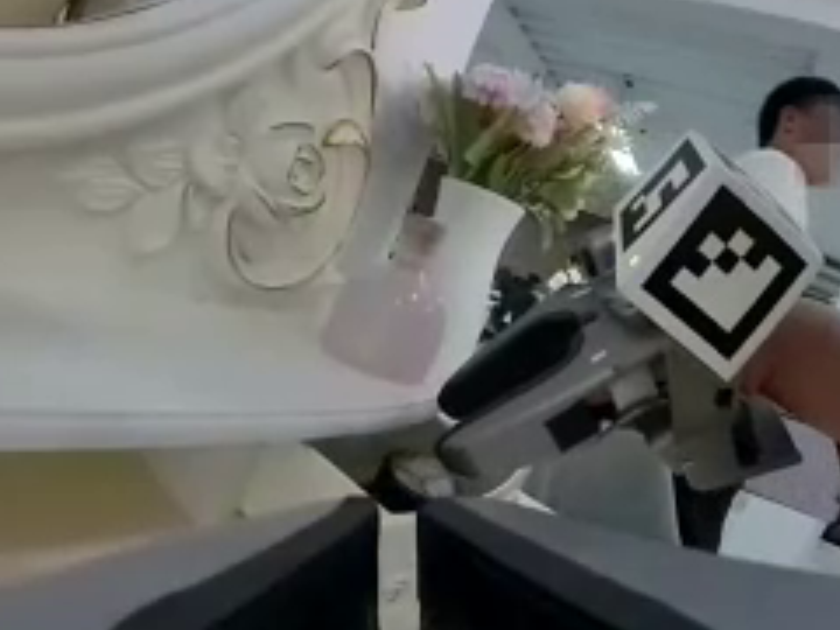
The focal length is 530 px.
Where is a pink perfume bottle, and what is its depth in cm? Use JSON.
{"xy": [386, 327], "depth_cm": 32.9}
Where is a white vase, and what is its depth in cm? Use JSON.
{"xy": [477, 222], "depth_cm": 43.7}
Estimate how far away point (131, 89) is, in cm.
23.2
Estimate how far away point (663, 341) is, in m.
0.21
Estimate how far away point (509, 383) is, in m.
0.30
